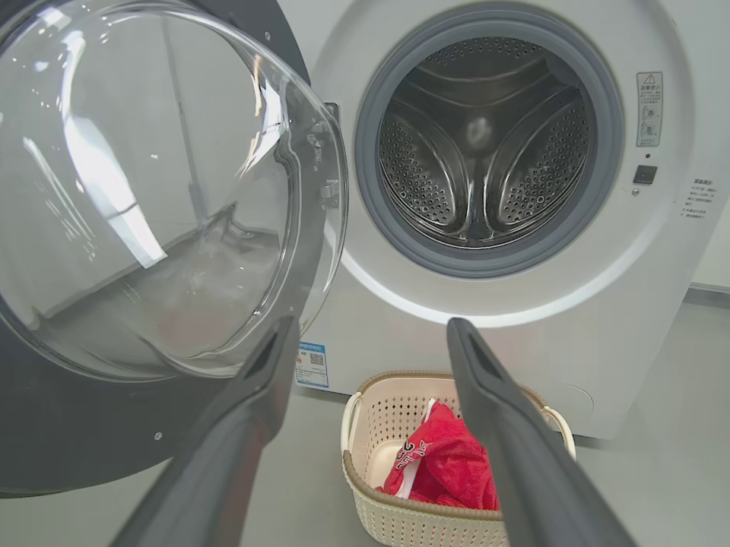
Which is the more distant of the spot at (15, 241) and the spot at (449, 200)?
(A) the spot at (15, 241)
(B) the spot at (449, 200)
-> (B)
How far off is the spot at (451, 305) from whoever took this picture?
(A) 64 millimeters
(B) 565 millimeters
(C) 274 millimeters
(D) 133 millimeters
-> (B)
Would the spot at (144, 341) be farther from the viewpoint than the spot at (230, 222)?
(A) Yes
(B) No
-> (B)
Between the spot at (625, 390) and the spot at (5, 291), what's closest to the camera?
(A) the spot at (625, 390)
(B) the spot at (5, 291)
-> (B)
